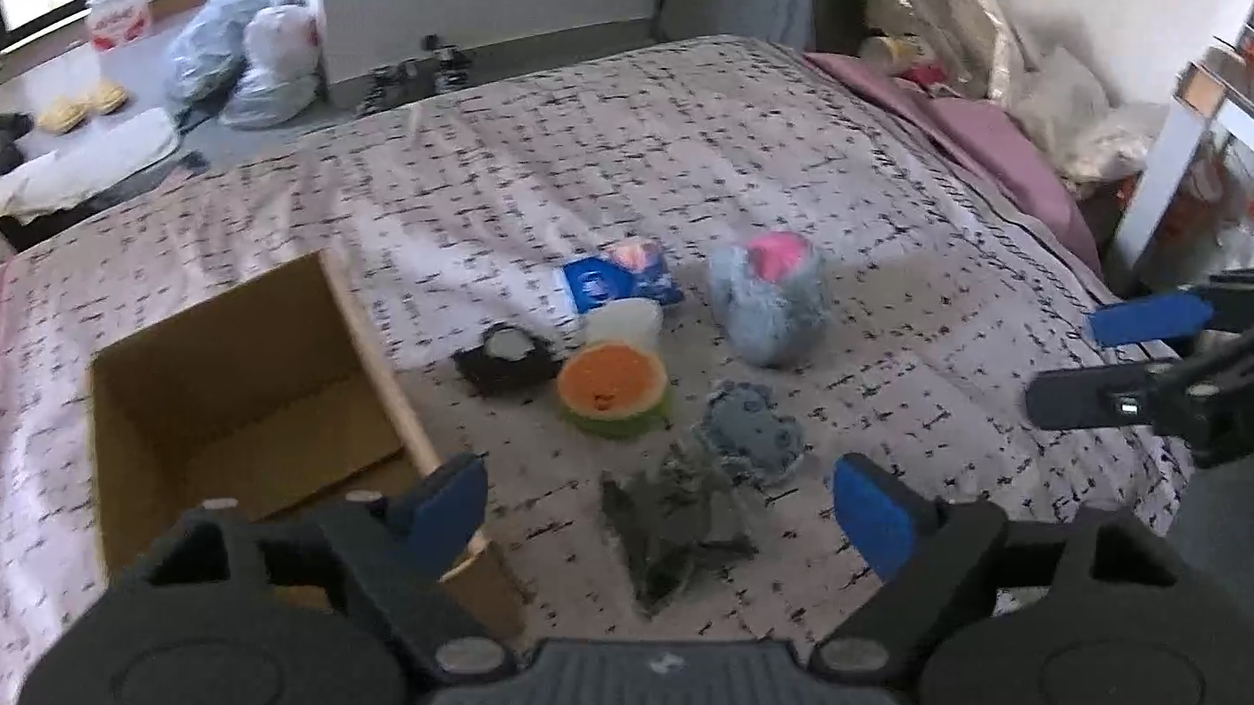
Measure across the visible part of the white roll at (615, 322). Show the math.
Real size ~ 4.7 cm
Edge pixels: (583, 319), (661, 328)
Size in pixels = sqrt((661 - 583)**2 + (328 - 319)**2) = 79 px
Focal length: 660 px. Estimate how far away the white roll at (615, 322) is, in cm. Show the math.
Depth = focal length * real size / size in pixels = 660 * 4.7 / 79 = 39.3 cm
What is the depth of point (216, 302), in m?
0.286
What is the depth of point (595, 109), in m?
0.618
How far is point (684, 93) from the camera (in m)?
0.647
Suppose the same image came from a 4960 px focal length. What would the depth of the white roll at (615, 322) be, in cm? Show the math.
Depth = focal length * real size / size in pixels = 4960 * 4.7 / 79 = 295.1 cm
